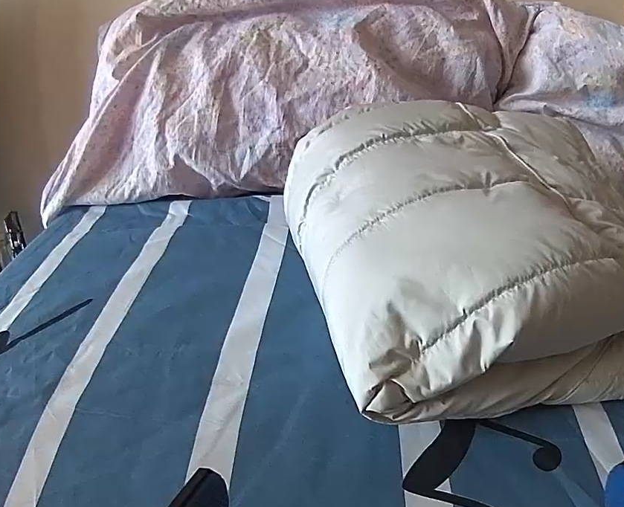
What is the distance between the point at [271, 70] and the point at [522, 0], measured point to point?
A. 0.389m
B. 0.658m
A
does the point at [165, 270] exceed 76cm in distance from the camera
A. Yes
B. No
B
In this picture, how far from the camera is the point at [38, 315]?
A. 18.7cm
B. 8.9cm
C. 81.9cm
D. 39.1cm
D
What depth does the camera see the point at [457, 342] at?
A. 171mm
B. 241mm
B
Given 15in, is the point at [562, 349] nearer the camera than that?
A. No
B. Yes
B
